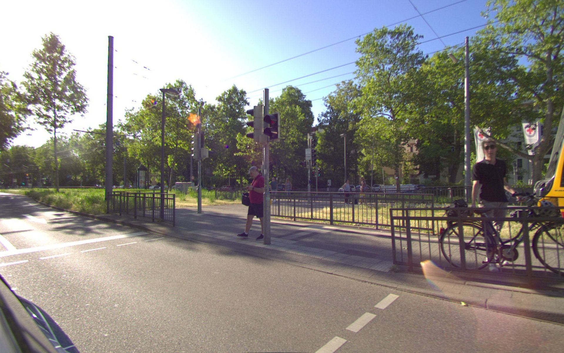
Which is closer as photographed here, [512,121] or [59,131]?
[512,121]

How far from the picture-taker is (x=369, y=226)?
8158mm

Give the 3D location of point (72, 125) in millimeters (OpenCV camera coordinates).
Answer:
(-17010, -4054, 24327)

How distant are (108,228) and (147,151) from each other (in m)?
52.0

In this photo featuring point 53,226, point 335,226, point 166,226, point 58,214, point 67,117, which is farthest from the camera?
point 67,117

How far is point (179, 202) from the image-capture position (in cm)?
2473

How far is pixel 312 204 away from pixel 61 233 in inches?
335

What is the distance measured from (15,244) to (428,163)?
5391 cm

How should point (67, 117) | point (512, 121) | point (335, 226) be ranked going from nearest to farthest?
point (335, 226) < point (512, 121) < point (67, 117)

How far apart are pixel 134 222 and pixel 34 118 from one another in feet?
66.3

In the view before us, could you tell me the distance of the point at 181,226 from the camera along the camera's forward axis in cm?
1012

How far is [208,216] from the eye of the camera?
13.0 metres

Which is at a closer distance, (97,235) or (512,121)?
(97,235)

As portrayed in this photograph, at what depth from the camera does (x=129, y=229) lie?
977cm

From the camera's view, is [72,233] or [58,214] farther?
[58,214]

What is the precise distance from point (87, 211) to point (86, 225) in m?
2.15

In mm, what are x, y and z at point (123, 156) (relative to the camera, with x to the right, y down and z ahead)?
(-31089, -3655, 59282)

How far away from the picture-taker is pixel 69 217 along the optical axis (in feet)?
47.6

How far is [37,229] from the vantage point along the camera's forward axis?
36.0 feet

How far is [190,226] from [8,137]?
46213 millimetres

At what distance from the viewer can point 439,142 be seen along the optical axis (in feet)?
156

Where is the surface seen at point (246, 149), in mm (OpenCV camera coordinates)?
(-4251, -3346, 39409)

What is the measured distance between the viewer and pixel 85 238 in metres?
8.80
